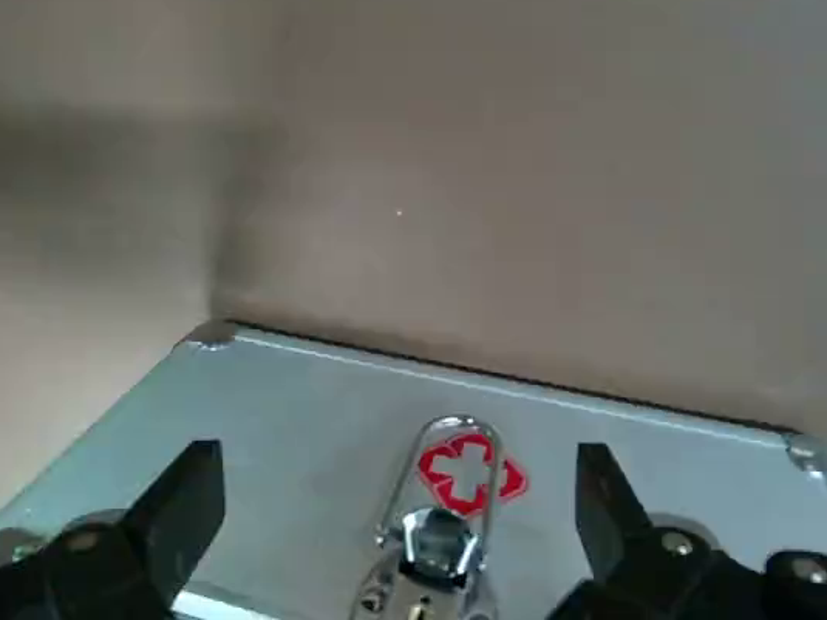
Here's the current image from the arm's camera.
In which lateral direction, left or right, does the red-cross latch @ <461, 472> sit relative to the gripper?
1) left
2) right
2
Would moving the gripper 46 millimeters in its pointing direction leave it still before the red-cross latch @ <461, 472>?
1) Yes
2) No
2
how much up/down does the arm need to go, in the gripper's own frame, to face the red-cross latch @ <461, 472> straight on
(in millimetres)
down 19 millimeters
